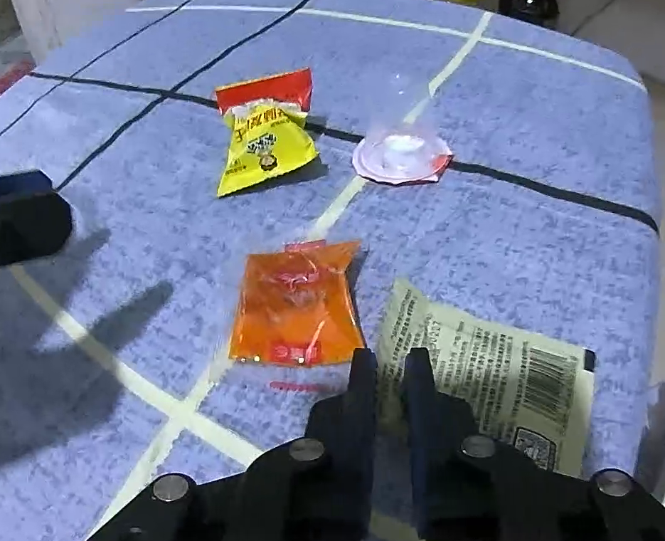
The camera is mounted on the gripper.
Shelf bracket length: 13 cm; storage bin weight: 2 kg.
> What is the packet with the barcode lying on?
A blue surface with lines across it
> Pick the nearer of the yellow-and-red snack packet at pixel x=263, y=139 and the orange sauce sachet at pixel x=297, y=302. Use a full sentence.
Comparing the yellow-and-red snack packet at pixel x=263, y=139 with the orange sauce sachet at pixel x=297, y=302, the nearer to the camera is the orange sauce sachet.
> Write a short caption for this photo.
A black gripper reaches over several small food packets on a blue patterned surface.
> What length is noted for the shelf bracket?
The shelf bracket's length is noted as 13 cm.
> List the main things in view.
Yellow-and-red packet, orange sachet, pale printed packet, clear plastic item with a pinkish rim, black gripper, blue surface
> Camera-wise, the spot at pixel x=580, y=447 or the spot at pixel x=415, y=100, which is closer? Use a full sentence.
Between the spot at pixel x=580, y=447 and the spot at pixel x=415, y=100, the one closer to the camera is the spot at pixel x=580, y=447.
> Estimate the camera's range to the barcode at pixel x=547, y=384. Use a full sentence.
The distance between the lens and the barcode at pixel x=547, y=384 is 4.9 inches.
